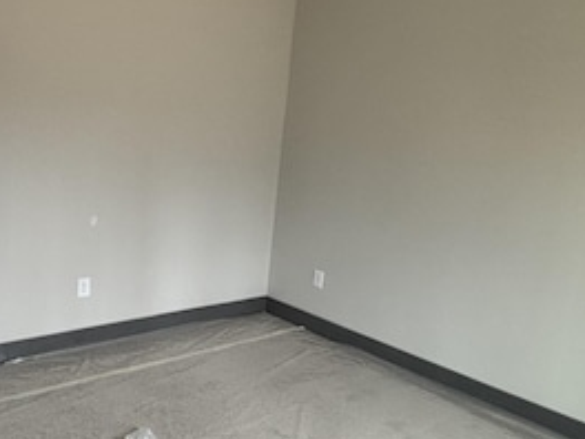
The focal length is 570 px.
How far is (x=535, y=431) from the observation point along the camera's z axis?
317 cm

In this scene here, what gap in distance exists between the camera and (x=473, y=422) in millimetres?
3181

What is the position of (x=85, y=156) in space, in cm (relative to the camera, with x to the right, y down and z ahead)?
(-126, -37, 330)

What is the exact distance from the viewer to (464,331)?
3.49 metres

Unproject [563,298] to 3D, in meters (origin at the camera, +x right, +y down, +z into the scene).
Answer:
(1.32, 0.41, 3.13)

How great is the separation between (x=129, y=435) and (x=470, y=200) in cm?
223

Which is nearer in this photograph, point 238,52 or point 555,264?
point 555,264

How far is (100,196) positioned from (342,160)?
1.64 metres

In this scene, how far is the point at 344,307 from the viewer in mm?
4045

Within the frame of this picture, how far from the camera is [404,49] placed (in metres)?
3.66

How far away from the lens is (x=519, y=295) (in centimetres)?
327

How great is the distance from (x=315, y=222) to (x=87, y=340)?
178 cm

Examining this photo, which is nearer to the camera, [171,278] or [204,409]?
[204,409]

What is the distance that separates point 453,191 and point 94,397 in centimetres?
232

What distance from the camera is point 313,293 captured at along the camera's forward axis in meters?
4.25

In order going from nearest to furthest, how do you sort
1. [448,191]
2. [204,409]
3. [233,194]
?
[204,409]
[448,191]
[233,194]

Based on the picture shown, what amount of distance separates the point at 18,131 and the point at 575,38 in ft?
9.38

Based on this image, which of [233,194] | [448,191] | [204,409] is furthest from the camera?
[233,194]

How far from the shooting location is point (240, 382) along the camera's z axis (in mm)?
3318

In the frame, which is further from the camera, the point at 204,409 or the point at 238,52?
the point at 238,52

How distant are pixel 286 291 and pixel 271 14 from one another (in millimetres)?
2026

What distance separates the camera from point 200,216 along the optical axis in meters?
4.01

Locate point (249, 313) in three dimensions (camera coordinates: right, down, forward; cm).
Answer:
(-38, 75, 451)
